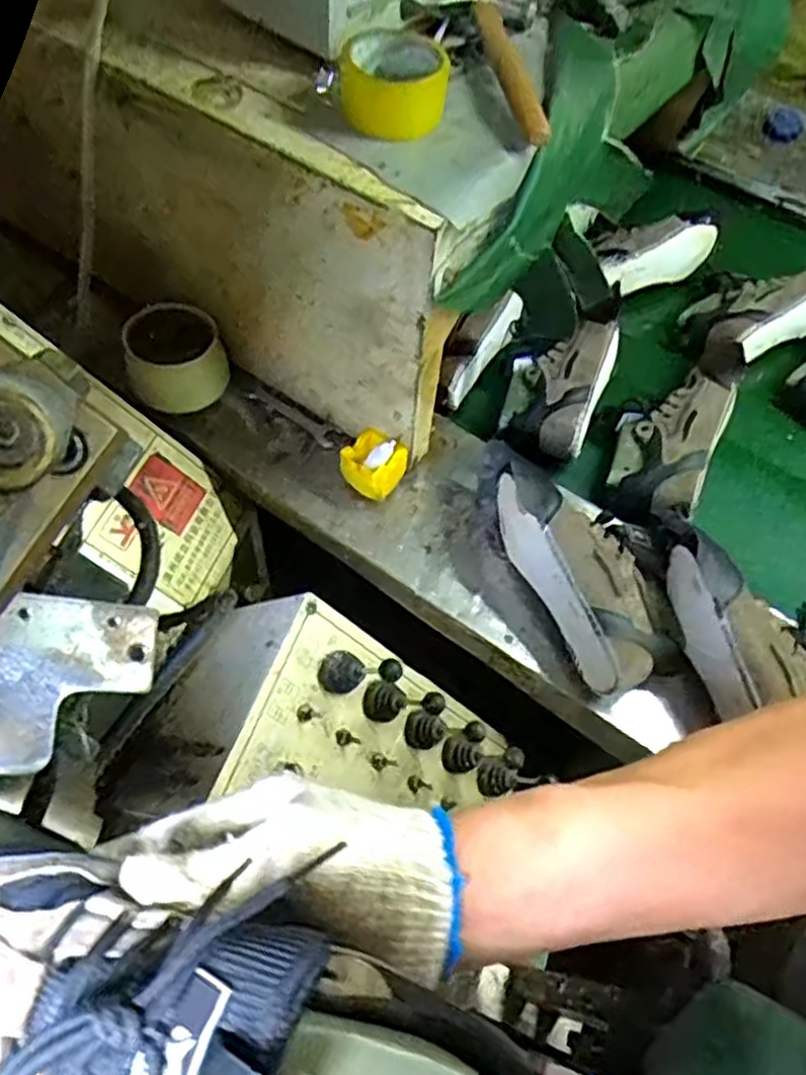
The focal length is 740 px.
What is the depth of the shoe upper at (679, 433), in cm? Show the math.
Edge pixels: (695, 367), (641, 510)
Real size ≈ 20.0 cm
Apparent size = √((695 - 641)² + (510 - 367)²) = 153 px
Depth = focal length · real size / apparent size = 740 · 20.0 / 153 = 96.7 cm
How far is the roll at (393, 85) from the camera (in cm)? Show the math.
Edge pixels: (337, 84), (449, 84)
Real size ≈ 10.2 cm
Apparent size = 449 - 337 = 112 px
Depth = focal length · real size / apparent size = 740 · 10.2 / 112 = 67.4 cm
